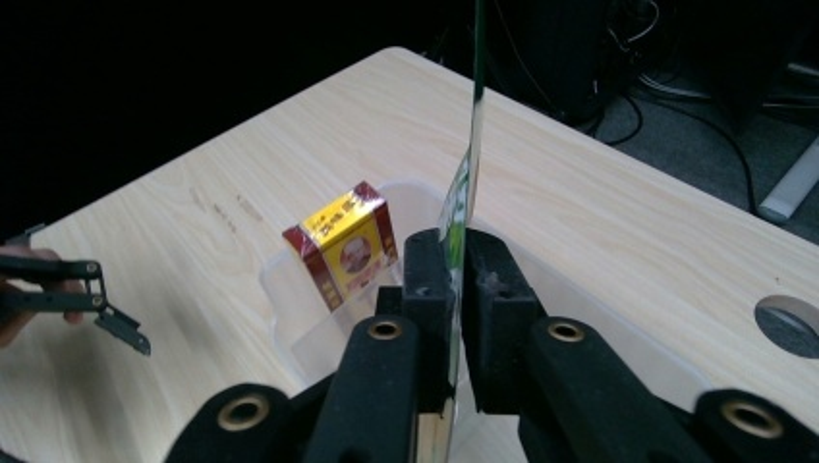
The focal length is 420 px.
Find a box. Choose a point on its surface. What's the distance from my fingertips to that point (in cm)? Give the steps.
Where the fingertips would meet: pixel (442, 255), depth: about 11.2 cm
Box: pixel (342, 242), depth: about 23.9 cm
Ahead = object depth - fingertip depth = 23.9 - 11.2 = 12.7 cm
Right of the fingertips: about -4.6 cm
Down from the fingertips: about 0.0 cm
Distance = sqrt(ahead^2 + right^2 + down^2) = sqrt(12.7^2 + (-4.6)^2 + 0.0^2) = 13.5 cm
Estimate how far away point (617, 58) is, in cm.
140.1
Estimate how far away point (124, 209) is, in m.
0.451
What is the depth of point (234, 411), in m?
0.055
